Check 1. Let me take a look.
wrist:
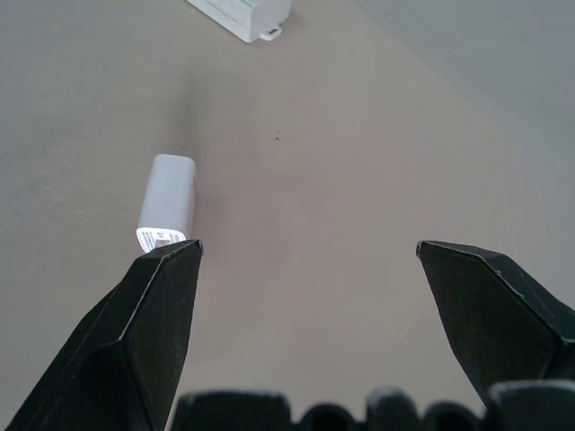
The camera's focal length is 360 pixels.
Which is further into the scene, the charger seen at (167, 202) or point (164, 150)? Point (164, 150).
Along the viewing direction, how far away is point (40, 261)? About 185 mm.
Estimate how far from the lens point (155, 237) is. About 182 mm.
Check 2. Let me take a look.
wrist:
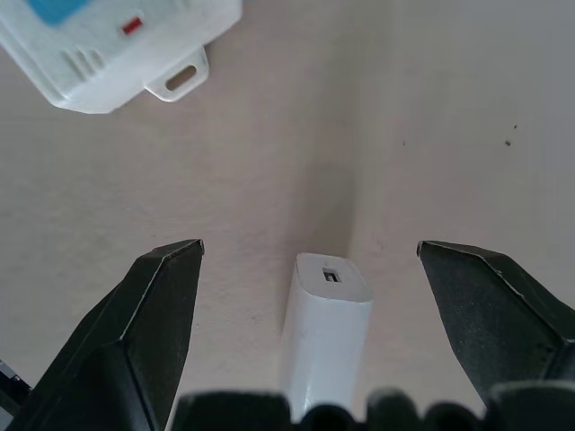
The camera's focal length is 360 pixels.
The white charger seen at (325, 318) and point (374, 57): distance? About 93 mm.
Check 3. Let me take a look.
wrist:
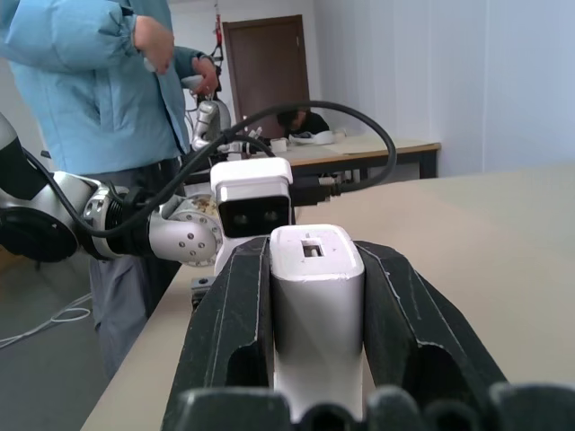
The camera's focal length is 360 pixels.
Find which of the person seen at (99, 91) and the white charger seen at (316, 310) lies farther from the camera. The person.
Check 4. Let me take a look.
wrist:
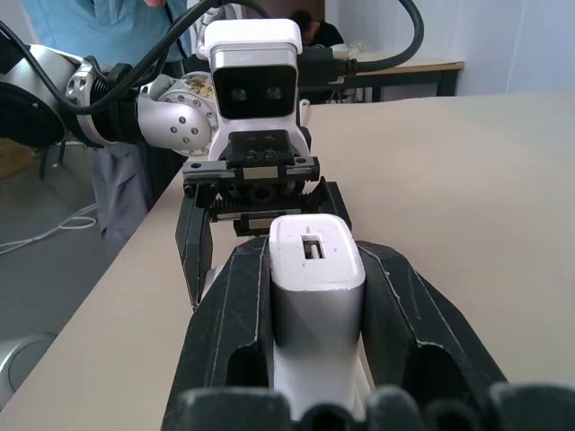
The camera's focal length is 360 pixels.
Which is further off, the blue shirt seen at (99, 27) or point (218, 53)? The blue shirt seen at (99, 27).
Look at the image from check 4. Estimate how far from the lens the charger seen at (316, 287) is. About 76 mm.
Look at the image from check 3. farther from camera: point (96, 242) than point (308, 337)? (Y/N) Y.
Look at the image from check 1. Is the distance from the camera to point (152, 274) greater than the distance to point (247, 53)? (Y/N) N.
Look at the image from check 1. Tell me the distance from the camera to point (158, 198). About 182 mm.
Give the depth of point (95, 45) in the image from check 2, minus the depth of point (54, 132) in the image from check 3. -793 mm.
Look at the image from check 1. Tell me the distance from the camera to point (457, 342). About 84 mm.
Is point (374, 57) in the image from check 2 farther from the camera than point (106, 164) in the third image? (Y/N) N.
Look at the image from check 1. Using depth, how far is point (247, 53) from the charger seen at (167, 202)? About 170 mm.
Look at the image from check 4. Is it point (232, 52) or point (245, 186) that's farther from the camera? Point (245, 186).
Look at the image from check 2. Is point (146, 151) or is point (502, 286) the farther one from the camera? Point (146, 151).
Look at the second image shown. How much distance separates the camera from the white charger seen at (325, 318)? About 114 mm.
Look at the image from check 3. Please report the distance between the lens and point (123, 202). About 307 mm.
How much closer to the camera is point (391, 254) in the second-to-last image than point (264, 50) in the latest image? 82 mm.
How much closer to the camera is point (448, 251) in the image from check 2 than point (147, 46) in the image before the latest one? 663 mm.
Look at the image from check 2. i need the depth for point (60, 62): About 89 mm.
